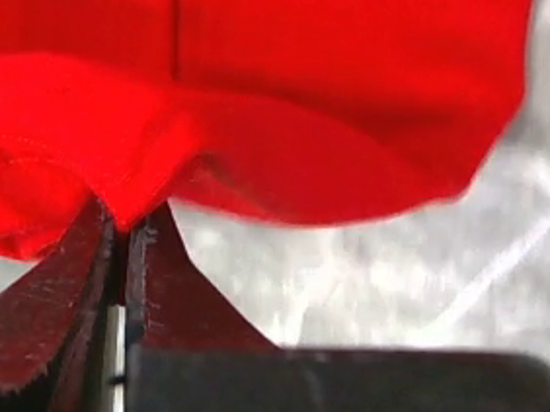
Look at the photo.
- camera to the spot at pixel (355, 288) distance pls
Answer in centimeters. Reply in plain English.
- Roughly 27.7cm.
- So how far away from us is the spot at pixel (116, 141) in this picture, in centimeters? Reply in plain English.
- Its depth is about 12.4cm.
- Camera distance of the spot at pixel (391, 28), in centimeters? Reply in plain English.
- Roughly 23.5cm from the viewpoint.
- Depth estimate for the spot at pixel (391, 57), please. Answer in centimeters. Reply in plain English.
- Around 23.7cm.
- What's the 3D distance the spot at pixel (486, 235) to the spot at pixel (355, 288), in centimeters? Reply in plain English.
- Just about 4.8cm.
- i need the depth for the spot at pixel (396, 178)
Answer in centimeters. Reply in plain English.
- Approximately 22.8cm.
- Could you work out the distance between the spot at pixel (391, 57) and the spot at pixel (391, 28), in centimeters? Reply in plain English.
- Approximately 0.9cm.
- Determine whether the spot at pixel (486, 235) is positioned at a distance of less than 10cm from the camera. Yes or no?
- no
